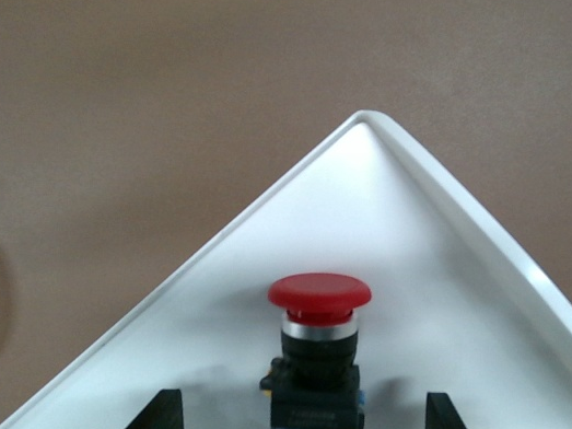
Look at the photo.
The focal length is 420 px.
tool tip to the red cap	4.3 cm
